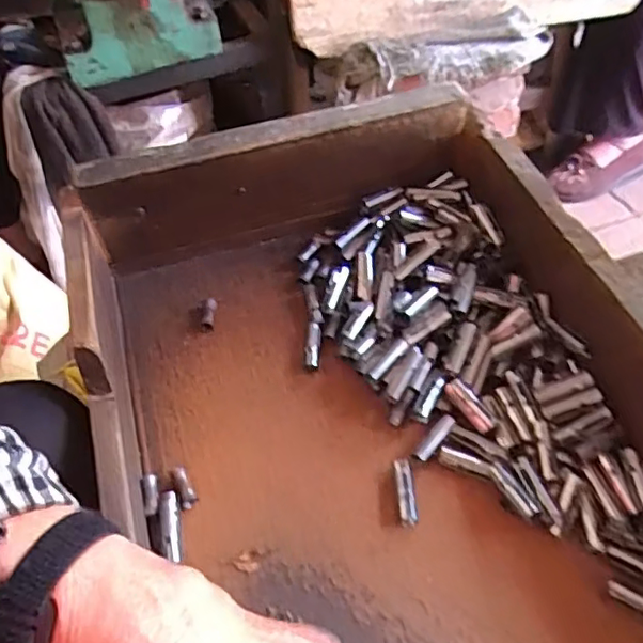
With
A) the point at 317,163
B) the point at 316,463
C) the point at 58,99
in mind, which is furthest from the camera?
the point at 58,99

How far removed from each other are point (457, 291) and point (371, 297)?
0.217 ft

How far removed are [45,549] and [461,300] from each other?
0.957 ft

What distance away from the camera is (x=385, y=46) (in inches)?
32.83

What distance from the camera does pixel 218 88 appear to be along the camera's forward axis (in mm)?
990

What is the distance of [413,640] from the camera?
1.202 ft

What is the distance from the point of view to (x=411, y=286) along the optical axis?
1.523 ft

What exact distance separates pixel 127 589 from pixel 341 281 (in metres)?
0.272

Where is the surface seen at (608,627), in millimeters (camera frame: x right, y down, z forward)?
(154, 164, 365)

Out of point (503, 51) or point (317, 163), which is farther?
point (503, 51)

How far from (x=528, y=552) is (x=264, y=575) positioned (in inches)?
6.02

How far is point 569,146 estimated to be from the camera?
3.893 ft

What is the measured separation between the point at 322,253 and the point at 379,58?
0.461 meters

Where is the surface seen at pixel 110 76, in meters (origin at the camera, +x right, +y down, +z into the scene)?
(-0.287, -0.333, 0.816)

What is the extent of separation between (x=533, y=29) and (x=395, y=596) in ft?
2.596

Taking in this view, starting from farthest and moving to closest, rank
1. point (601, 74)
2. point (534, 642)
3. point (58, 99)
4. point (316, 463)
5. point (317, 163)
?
1. point (601, 74)
2. point (58, 99)
3. point (317, 163)
4. point (316, 463)
5. point (534, 642)

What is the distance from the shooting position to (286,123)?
0.451m

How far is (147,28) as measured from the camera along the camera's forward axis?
769 mm

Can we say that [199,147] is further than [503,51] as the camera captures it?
No

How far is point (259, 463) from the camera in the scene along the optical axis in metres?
0.421

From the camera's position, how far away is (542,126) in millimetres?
1209

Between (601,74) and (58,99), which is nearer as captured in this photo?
(58,99)

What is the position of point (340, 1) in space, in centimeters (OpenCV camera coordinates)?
(2.6, -43.2, 81.8)
